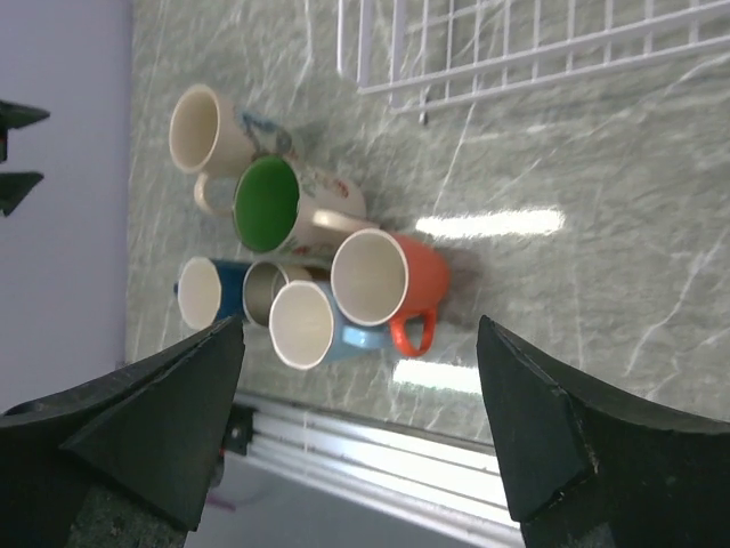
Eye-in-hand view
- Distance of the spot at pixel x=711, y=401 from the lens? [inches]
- approx. 12.9 inches
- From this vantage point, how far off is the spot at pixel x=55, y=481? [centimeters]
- approx. 6.2 centimeters
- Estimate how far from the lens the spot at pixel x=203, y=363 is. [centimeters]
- approx. 11.5 centimeters
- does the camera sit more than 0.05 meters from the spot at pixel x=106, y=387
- yes
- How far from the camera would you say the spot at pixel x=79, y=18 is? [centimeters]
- approx. 79.9 centimeters
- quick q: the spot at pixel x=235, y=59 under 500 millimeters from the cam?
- no
